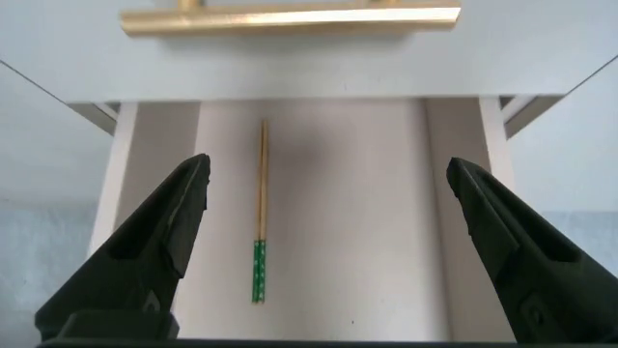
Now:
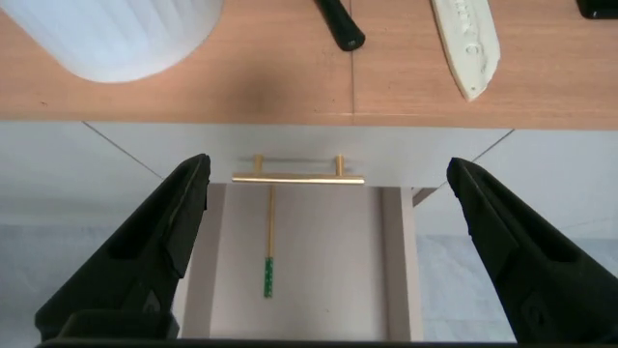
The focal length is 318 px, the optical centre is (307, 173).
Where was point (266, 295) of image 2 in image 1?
[256, 298]
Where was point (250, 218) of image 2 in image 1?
[231, 184]
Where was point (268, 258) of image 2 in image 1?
[259, 241]
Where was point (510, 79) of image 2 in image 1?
out of view
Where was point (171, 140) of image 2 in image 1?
out of view
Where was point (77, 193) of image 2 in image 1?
out of view
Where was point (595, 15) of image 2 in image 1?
out of view
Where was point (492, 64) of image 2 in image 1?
out of view
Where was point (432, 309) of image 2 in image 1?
hidden
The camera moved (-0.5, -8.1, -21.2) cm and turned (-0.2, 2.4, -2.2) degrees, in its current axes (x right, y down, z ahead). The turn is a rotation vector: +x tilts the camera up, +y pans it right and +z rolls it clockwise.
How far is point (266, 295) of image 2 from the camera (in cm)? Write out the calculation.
Match in image 1: (256, 298)
Lens distortion: small
Corrected for the turn = (256, 298) rotated by (0.2, -2.4, 2.2) degrees = (238, 295)
Parallax in x = 238 - 266 = -28 px
Pixels from centre = 238 - 307 = -69 px
Depth = (focal length * move right - pixels from centre * move ahead) / parallax = (318 * (-0.5) - (-69) * (-21.2)) / (-28) = (-159 - 1462.8) / (-28) = -1621.8 / (-28) = 57.9 cm
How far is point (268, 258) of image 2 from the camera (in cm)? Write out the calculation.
Match in image 1: (259, 241)
Lens distortion: small
Corrected for the turn = (259, 241) rotated by (0.2, -2.4, 2.2) degrees = (243, 238)
Parallax in x = 243 - 268 = -25 px
Pixels from centre = 243 - 307 = -64 px
Depth = (focal length * move right - pixels from centre * move ahead) / parallax = (318 * (-0.5) - (-64) * (-21.2)) / (-25) = (-159 - 1356.8) / (-25) = -1515.8 / (-25) = 60.6 cm
